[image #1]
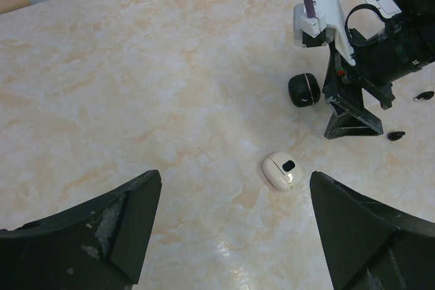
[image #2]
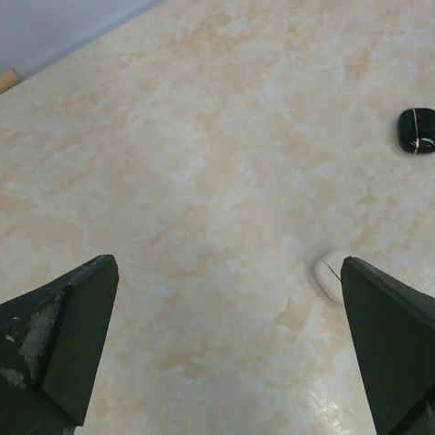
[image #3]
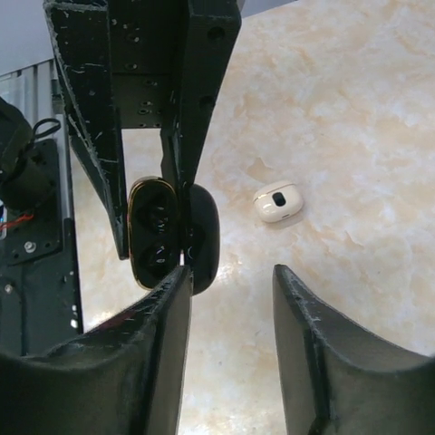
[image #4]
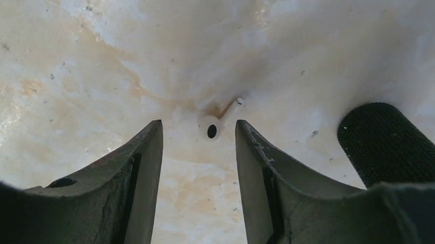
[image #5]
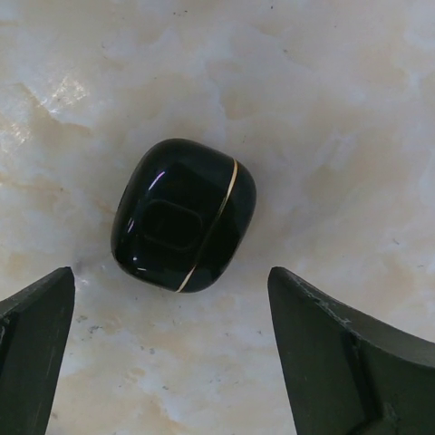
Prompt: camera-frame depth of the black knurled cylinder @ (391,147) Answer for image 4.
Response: I'd estimate 5.5 in.

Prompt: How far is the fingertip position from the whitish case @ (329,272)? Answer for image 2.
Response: Close to 9.9 in.

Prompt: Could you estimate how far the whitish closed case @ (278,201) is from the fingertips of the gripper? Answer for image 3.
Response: Roughly 11.7 in.

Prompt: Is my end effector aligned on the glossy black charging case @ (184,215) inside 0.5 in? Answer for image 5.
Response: No.

